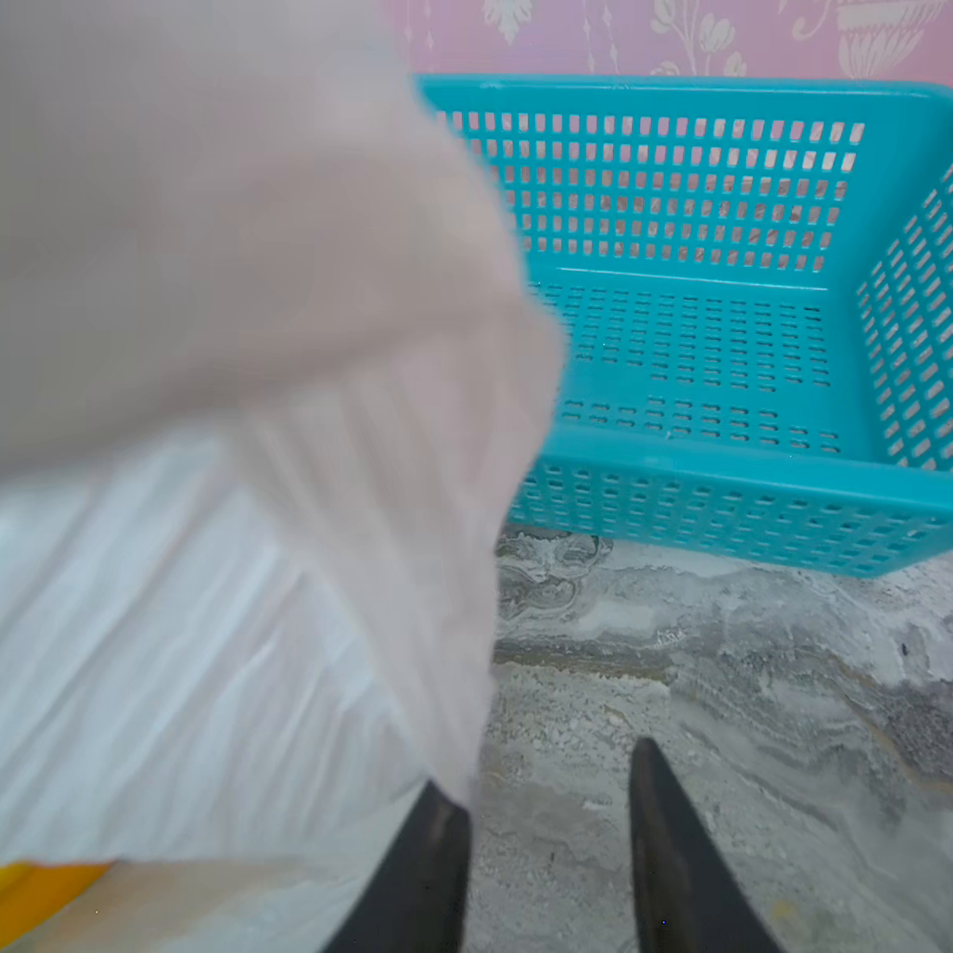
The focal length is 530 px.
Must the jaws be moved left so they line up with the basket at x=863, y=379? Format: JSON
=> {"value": false}
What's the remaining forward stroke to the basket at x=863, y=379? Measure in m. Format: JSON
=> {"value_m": 0.230}
